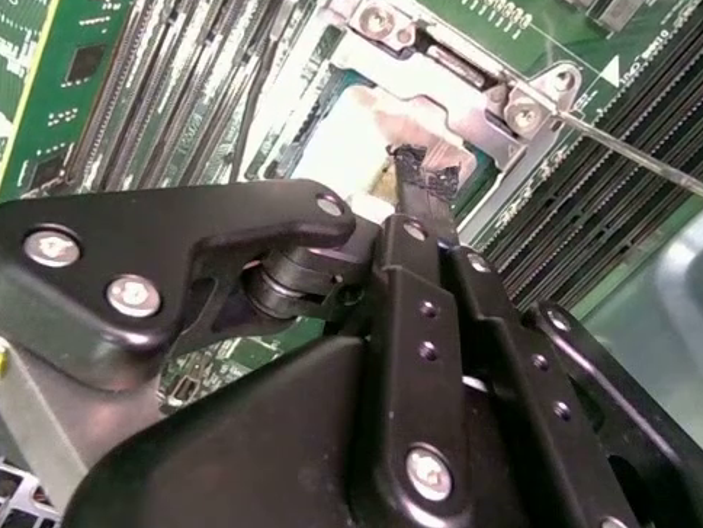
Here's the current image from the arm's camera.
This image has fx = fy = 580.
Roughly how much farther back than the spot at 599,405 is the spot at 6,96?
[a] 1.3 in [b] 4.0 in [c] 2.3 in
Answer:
[c]
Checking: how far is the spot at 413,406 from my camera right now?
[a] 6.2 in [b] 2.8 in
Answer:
[b]
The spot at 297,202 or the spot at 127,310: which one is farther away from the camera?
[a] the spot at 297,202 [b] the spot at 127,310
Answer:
[a]
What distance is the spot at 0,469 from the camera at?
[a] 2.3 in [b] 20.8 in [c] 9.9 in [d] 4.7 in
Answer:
[c]
